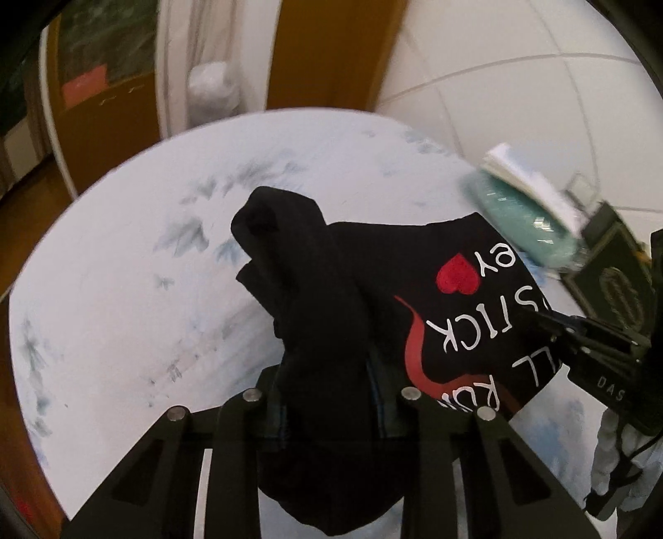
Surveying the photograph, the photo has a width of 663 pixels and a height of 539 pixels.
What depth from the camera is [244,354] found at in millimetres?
188

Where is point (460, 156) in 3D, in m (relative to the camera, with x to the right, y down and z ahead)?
(0.405, -0.377, 0.630)

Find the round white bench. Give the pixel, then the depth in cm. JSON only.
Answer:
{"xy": [124, 270], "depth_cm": 20.5}

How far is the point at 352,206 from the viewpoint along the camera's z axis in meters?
0.32

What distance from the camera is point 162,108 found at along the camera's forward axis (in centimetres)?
88.1

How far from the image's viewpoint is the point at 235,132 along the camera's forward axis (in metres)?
0.39

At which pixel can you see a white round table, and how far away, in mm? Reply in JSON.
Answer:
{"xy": [124, 290], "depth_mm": 193}

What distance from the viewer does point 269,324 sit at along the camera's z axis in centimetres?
20.7

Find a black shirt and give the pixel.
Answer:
(365, 299)

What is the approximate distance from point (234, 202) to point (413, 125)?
68.1 cm

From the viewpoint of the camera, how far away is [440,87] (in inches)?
21.01

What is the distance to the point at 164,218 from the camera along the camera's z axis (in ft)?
0.83

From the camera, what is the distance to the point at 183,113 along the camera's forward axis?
0.93 meters

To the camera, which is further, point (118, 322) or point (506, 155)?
point (506, 155)

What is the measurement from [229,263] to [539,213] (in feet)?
1.46

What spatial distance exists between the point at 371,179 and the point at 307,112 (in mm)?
301

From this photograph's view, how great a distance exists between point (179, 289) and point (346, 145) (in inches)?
14.88

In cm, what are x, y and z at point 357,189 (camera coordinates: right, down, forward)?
(4.2, -12.9, 34.1)

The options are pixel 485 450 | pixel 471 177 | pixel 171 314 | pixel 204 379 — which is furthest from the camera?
pixel 471 177

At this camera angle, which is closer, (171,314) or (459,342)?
(459,342)
